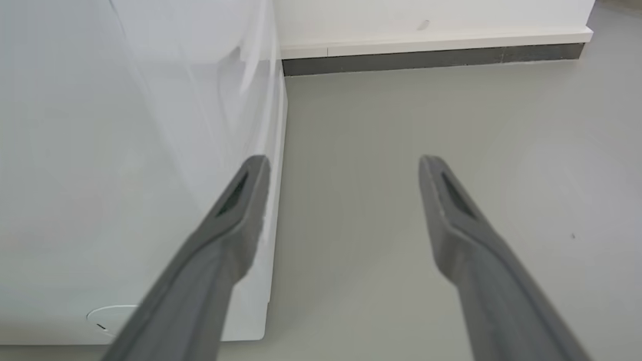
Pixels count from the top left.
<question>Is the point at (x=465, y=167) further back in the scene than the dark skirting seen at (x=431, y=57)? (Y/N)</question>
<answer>N</answer>
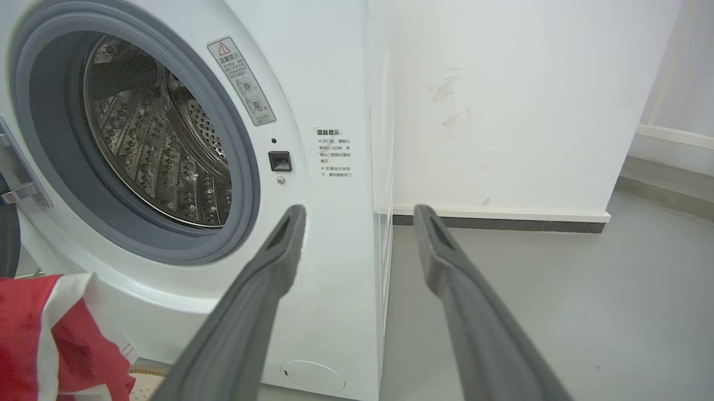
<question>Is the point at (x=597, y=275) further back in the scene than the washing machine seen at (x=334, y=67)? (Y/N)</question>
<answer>Y</answer>
